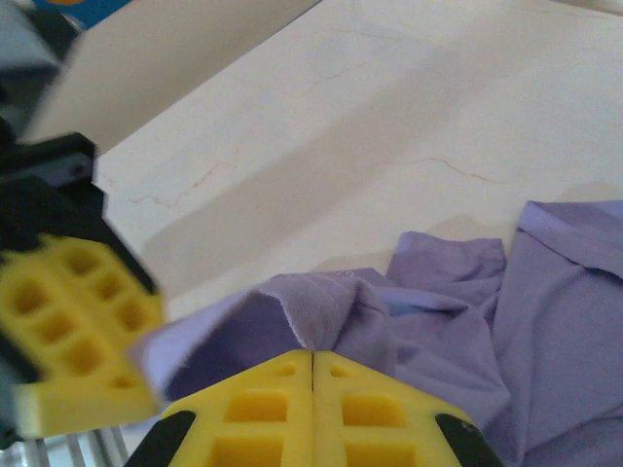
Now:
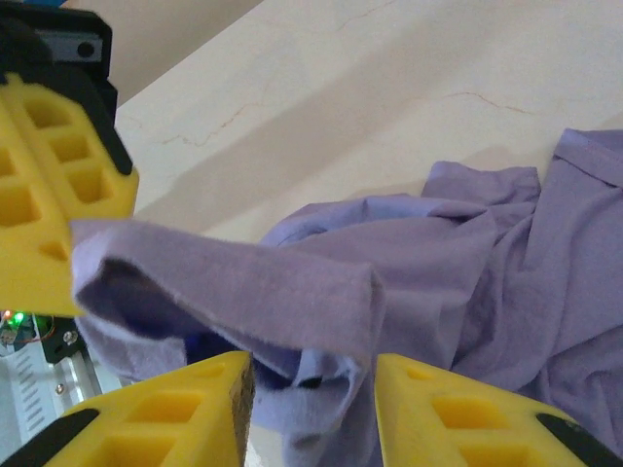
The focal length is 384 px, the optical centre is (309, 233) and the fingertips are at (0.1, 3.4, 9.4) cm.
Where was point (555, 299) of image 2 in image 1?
[521, 391]
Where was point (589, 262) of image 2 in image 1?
[553, 346]
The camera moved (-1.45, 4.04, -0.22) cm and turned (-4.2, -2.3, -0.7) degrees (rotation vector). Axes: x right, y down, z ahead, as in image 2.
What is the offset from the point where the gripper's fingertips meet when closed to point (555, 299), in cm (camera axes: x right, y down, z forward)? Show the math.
In image 1: (521, 391)
Lens distortion: small
With the camera's turn undone = (521, 391) rotated by (4.2, 2.3, 0.7) degrees = (534, 365)
Disparity in y = 365 - 299 = 66 px
Pixels from centre = 365 - 233 = 132 px
Depth = (focal length * move down - pixels from centre * move ahead) / disparity = (384 * 4.04 - 132 * (-0.22)) / 66 = (1551.36 - (-29.04)) / 66 = 1580.4 / 66 = 23.9 cm
Right of the camera: about 15.5 cm
Down from the camera: about 4.1 cm
Offset = (right, down, depth) - fingertips = (15.5, 4.1, 23.9) - (0.1, 3.4, 9.4) = (15.4, 0.7, 14.5) cm
Would the fingertips close on that exact spot? no
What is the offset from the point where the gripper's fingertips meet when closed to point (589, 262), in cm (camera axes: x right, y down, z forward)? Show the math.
In image 1: (553, 346)
Lens distortion: small
With the camera's turn undone = (553, 346) rotated by (4.2, 2.3, 0.7) degrees = (569, 322)
Disparity in y = 322 - 262 = 60 px
Pixels from centre = 322 - 233 = 89 px
Depth = (focal length * move down - pixels from centre * move ahead) / disparity = (384 * 4.04 - 89 * (-0.22)) / 60 = (1551.36 - (-19.58)) / 60 = 1570.94 / 60 = 26.2 cm
Right of the camera: about 19.4 cm
Down from the camera: about 2.0 cm
Offset = (right, down, depth) - fingertips = (19.4, 2.0, 26.2) - (0.1, 3.4, 9.4) = (19.3, -1.4, 16.8) cm
Would the fingertips close on that exact spot? no
